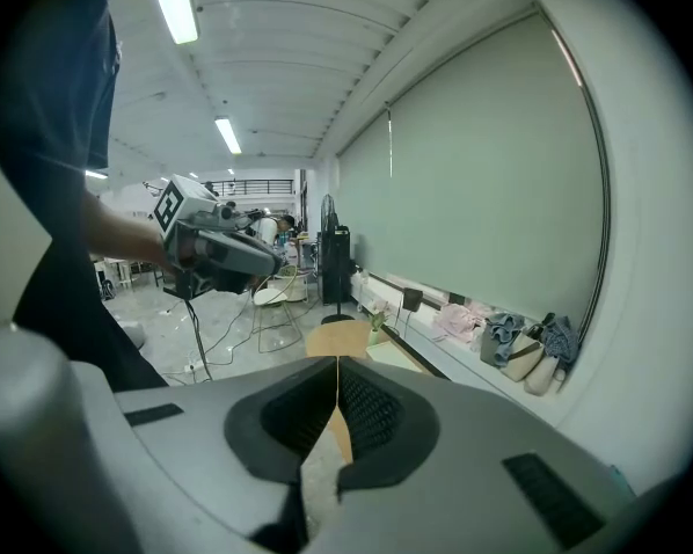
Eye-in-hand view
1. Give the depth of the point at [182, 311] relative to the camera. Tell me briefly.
Around 2.01 m.
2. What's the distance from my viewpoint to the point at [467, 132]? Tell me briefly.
The camera is 0.92 m from the point at [467, 132].
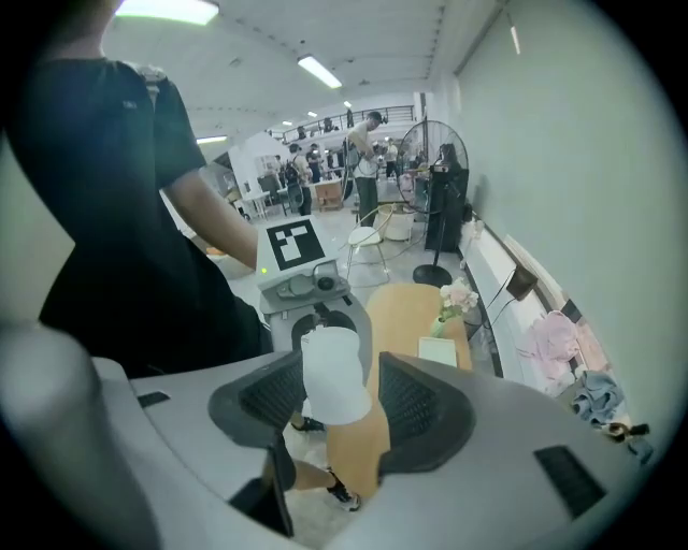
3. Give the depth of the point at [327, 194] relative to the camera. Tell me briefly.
Around 4.01 m.
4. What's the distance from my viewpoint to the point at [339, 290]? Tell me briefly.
The camera is 0.18 m from the point at [339, 290].
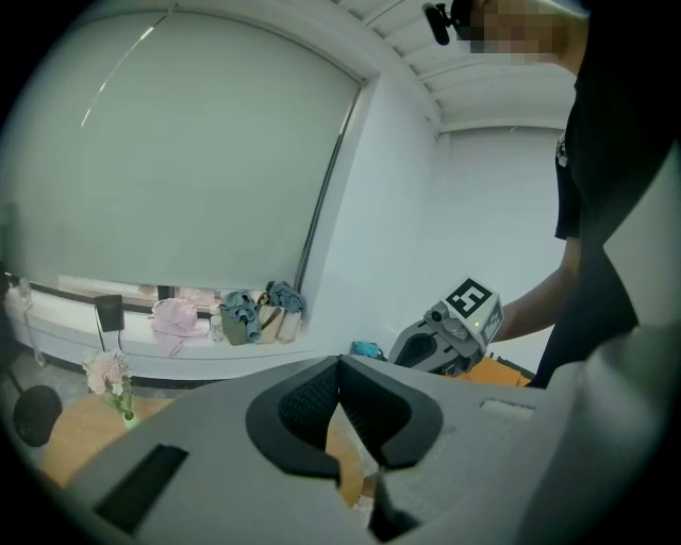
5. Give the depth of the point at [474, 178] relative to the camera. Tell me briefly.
Around 1.20 m.
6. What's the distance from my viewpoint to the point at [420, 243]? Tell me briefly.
The camera is 1.61 m from the point at [420, 243].
